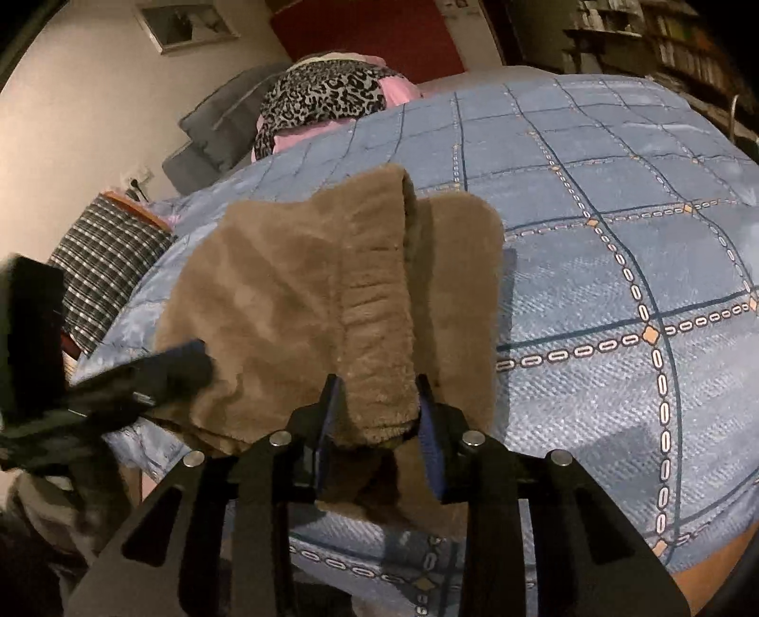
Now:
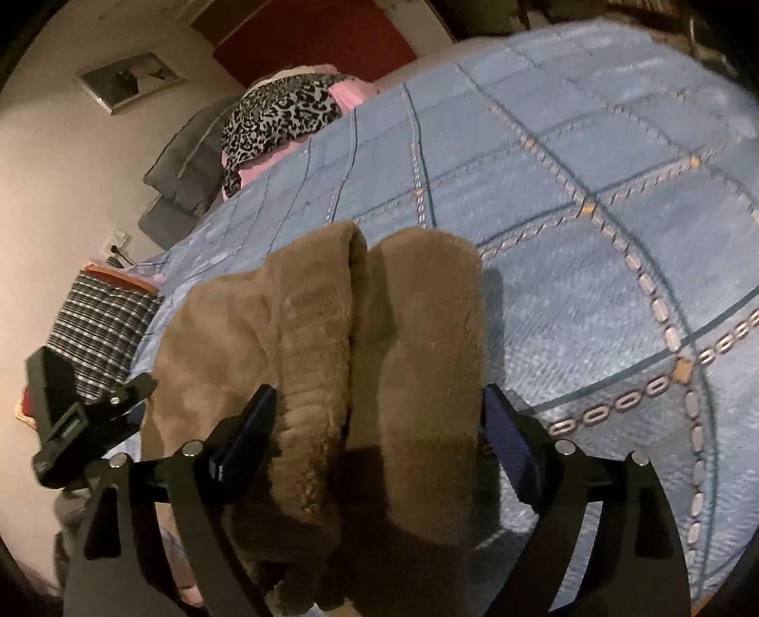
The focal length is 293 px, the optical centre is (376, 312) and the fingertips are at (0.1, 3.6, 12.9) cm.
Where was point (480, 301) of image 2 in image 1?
[501, 263]
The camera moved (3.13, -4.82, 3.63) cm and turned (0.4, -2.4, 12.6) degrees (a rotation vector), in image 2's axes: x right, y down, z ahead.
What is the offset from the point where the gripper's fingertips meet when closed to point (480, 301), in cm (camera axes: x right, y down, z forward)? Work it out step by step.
In image 1: (501, 263)
Lens distortion: too large to triangulate
Estimated depth ≈ 13.0 cm
Right of the camera ≈ 4.8 cm
Down from the camera ≈ -0.5 cm
From the fingertips = (right, down, depth) - fingertips = (4.8, -0.5, 13.0) - (0.1, 3.6, 12.9) = (4.7, -4.1, 0.1) cm
Would the fingertips close on that exact spot? no
